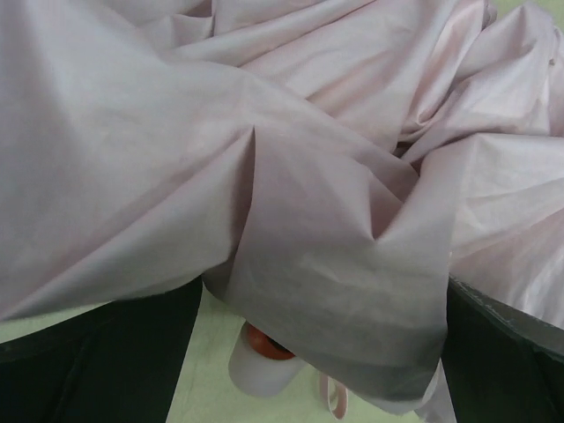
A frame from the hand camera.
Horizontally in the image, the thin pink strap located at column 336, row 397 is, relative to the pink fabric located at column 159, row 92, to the right.
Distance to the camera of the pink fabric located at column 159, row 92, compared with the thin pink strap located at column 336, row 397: closer.
